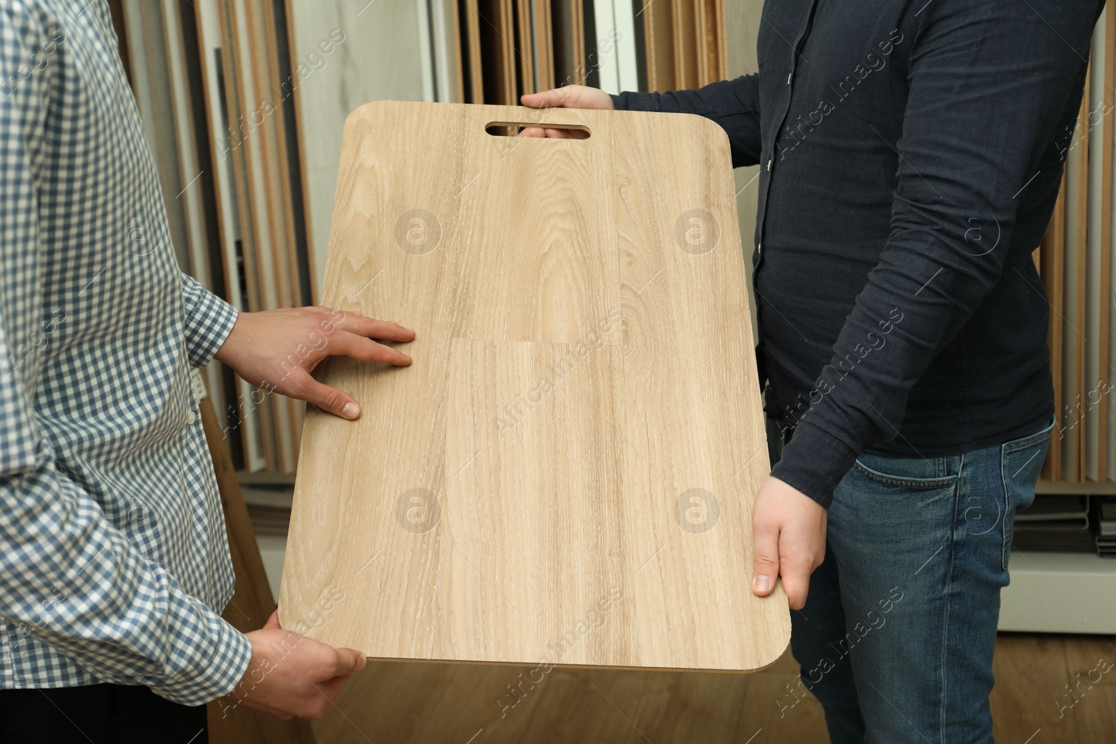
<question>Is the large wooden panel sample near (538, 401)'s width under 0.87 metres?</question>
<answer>yes</answer>
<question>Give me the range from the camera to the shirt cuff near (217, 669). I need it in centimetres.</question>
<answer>109.1</answer>
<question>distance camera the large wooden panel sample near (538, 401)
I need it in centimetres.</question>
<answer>122.0</answer>
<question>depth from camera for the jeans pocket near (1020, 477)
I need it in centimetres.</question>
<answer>133.4</answer>
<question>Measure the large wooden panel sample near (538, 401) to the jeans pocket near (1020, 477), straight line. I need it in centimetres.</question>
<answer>49.0</answer>
